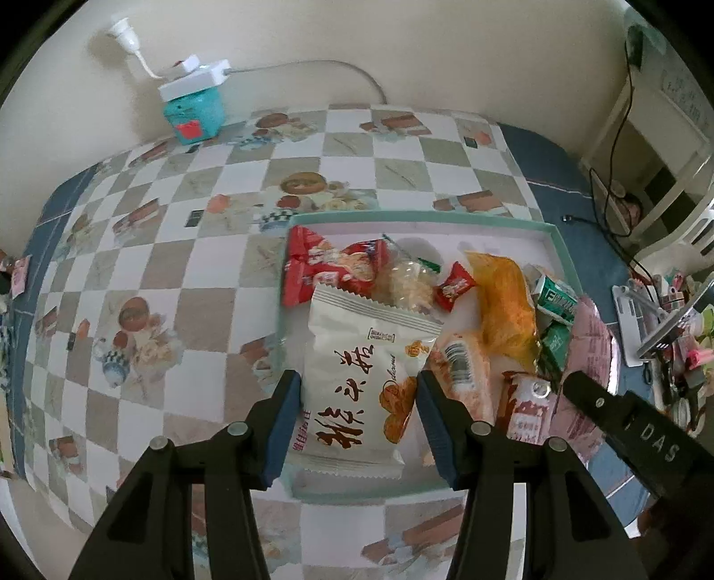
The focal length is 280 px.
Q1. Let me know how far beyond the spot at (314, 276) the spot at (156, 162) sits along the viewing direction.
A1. Relative to the camera, the spot at (156, 162) is deeper than the spot at (314, 276) by 0.119 meters.

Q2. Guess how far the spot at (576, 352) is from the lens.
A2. The distance from the camera to the spot at (576, 352) is 0.130 meters.

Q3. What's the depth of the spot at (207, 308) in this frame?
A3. The spot at (207, 308) has a depth from the camera of 0.230 meters.

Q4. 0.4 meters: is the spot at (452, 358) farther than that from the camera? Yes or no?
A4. No.

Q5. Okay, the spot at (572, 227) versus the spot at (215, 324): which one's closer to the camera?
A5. The nearer to the camera, of the spot at (572, 227) and the spot at (215, 324), is the spot at (215, 324).

